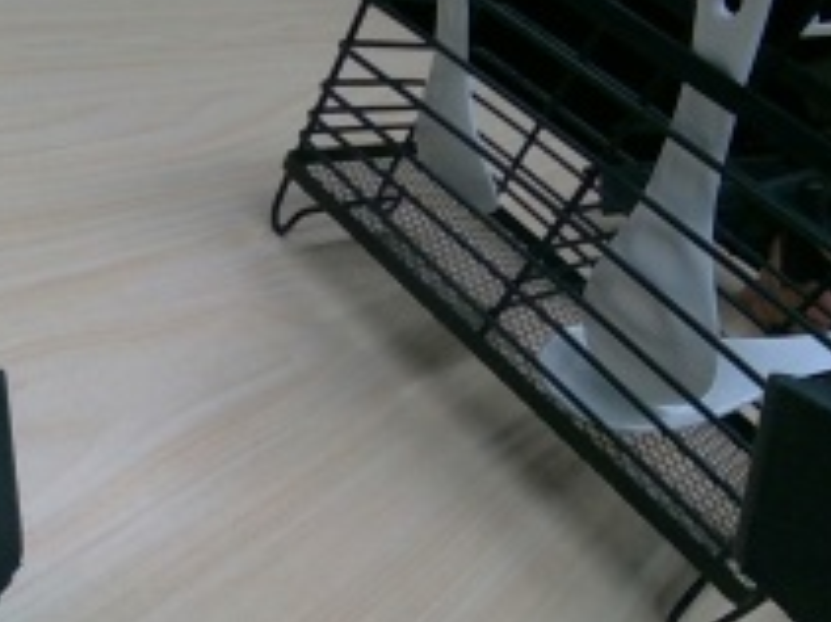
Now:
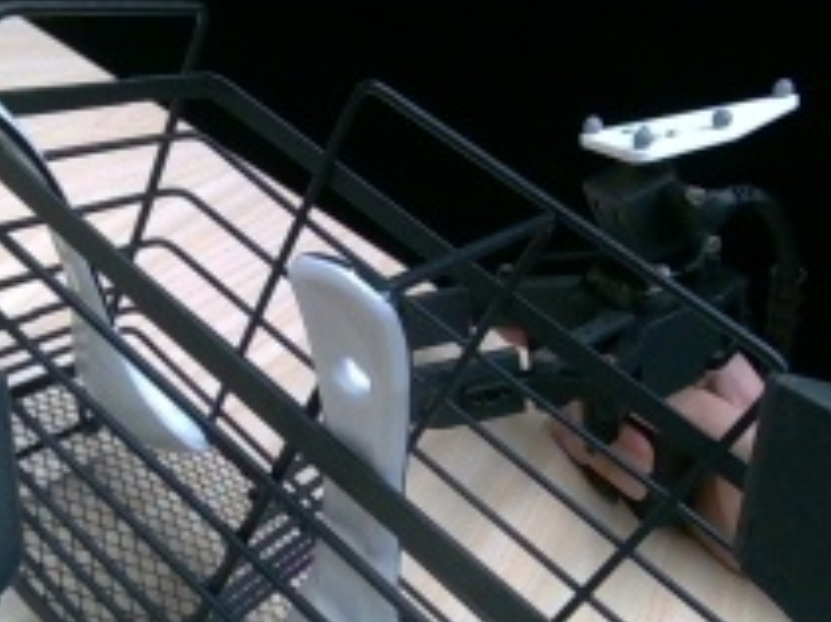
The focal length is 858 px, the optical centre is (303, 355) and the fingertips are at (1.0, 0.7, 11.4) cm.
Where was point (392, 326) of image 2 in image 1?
out of view
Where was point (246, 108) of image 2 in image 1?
out of view
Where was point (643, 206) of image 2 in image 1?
out of view
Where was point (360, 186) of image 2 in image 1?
out of view
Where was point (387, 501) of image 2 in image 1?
[733, 93]
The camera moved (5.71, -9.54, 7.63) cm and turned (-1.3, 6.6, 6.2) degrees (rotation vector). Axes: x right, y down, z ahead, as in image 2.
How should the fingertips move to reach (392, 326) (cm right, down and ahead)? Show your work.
In image 1: out of view, so can't triangulate
Estimated depth: about 11.4 cm
Right of the camera = (x - centre x) * depth / focal length = (392 - 303) * 11.4 / 858 = 1.2 cm
Down from the camera = (y - centre y) * depth / focal length = (326 - 355) * 11.4 / 858 = -0.4 cm
Offset = (right, down, depth) - fingertips = (1.2, -0.4, 11.4) - (1.0, 0.7, 11.4) = (0.2, -1.1, 0.0) cm
Between the fingers? maybe
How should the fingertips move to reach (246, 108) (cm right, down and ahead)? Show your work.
In image 1: out of view, so can't triangulate
Estimated depth: about 22.0 cm
Right of the camera = (x - centre x) * depth / focal length = (246 - 303) * 22.0 / 858 = -1.5 cm
Down from the camera = (y - centre y) * depth / focal length = (108 - 355) * 22.0 / 858 = -6.3 cm
Offset = (right, down, depth) - fingertips = (-1.5, -6.3, 22.0) - (1.0, 0.7, 11.4) = (-2.5, -7.0, 10.6) cm
Between the fingers? no
